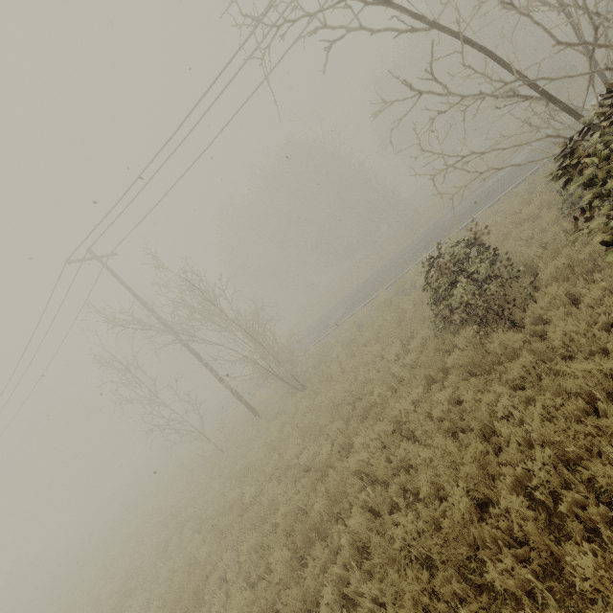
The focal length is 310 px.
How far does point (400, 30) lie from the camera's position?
235 inches

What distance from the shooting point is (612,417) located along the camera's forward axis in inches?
156

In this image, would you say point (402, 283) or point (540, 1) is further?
point (402, 283)

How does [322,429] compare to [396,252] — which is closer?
[322,429]

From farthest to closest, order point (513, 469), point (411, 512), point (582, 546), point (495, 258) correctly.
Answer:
point (495, 258) > point (411, 512) > point (513, 469) > point (582, 546)

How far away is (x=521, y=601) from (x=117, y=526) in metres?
25.1

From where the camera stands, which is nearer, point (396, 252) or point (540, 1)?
point (540, 1)

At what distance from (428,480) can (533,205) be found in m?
10.6

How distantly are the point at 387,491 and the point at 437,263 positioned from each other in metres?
5.36

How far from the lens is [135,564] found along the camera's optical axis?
12953mm

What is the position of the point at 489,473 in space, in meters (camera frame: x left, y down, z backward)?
(-2.87, 2.62, -4.80)

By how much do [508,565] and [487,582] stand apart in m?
0.55

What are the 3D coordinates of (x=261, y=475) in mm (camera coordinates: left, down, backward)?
(1527, 5675, -10289)

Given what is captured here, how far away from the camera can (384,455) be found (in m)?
7.05

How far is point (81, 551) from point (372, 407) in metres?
27.1

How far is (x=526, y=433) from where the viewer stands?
4.97m

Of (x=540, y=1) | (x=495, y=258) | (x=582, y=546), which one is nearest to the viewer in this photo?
(x=582, y=546)

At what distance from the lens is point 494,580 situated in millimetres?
3736

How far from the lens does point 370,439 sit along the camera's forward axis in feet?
26.3
